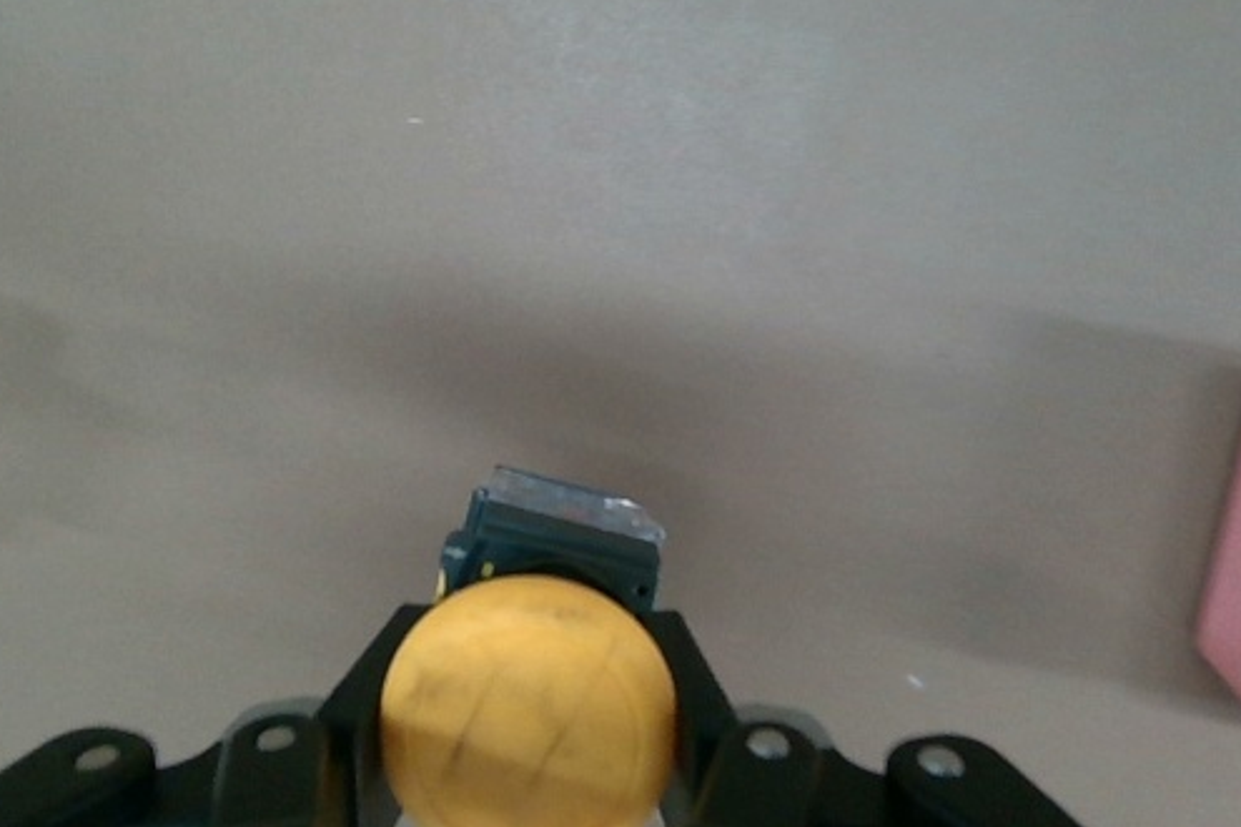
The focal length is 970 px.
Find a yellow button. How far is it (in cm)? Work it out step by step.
Pixel: (530, 695)
Endpoints: (384, 728), (673, 728)
Span in pixels = 673 - 384 = 289 px
Actual span ≈ 3.8 cm
Distance from the camera = focal length × actual span / span in pixels = 970 × 3.8 / 289 = 12.8 cm
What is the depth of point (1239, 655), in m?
0.28
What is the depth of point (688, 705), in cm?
13.1
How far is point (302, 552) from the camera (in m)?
0.31
